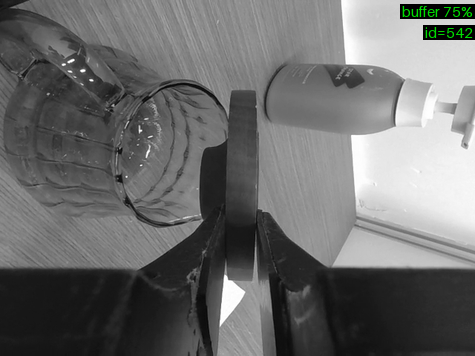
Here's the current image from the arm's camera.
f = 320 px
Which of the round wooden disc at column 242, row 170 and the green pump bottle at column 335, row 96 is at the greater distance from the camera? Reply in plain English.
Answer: That's the green pump bottle.
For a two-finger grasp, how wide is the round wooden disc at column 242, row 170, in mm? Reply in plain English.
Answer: That'd be about 13 mm.
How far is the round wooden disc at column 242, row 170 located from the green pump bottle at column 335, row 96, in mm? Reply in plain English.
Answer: That's roughly 228 mm.
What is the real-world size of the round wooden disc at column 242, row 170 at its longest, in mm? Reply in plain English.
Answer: I'd guess 83 mm.
